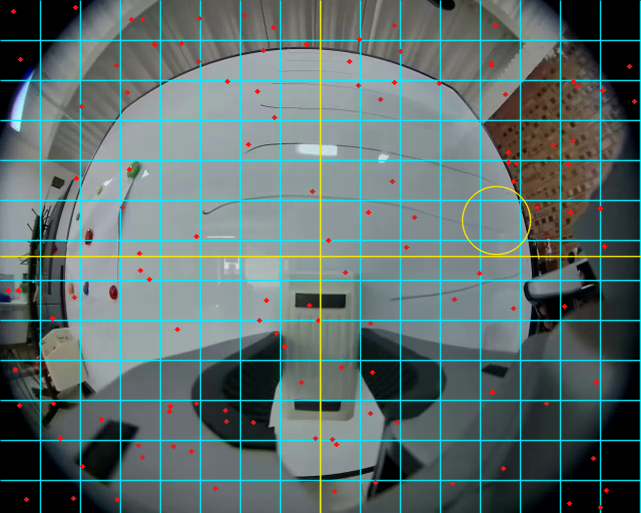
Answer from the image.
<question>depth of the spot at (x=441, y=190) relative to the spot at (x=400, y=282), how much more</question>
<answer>23 mm more distance.</answer>
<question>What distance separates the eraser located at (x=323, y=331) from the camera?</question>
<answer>It's roughly 85 mm from the lens.</answer>
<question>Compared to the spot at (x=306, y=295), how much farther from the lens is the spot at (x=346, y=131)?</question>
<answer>About 80 mm further away.</answer>
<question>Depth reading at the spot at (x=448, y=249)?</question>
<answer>Around 155 mm.</answer>
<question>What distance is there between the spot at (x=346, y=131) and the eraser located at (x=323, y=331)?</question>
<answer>Roughly 230 mm.</answer>
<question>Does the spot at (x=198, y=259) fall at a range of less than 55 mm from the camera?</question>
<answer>No</answer>
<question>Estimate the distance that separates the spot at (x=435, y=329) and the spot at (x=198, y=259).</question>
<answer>Approximately 272 mm.</answer>
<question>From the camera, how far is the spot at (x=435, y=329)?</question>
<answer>139 mm, roughly.</answer>
